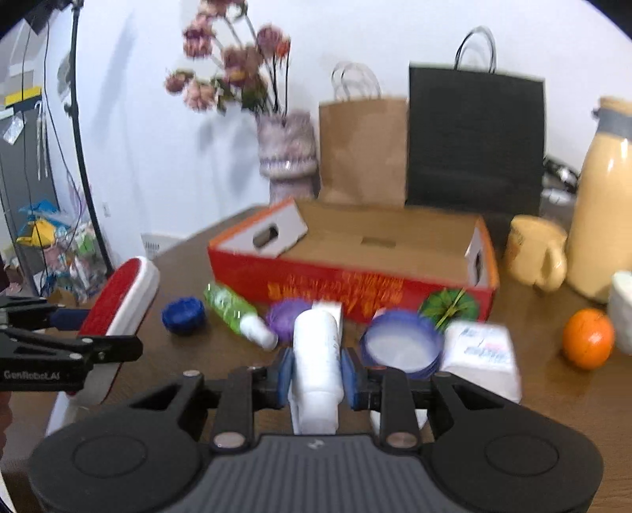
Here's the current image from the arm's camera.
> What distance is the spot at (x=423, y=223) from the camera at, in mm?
The spot at (x=423, y=223) sits about 453mm away.
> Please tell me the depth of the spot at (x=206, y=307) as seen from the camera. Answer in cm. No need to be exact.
Around 36cm.
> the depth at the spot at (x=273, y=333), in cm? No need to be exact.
It's about 28cm away.
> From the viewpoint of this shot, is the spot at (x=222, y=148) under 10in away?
No.
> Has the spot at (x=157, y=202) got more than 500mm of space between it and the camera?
Yes.
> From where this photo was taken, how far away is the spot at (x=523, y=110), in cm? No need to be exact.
About 34cm from the camera.
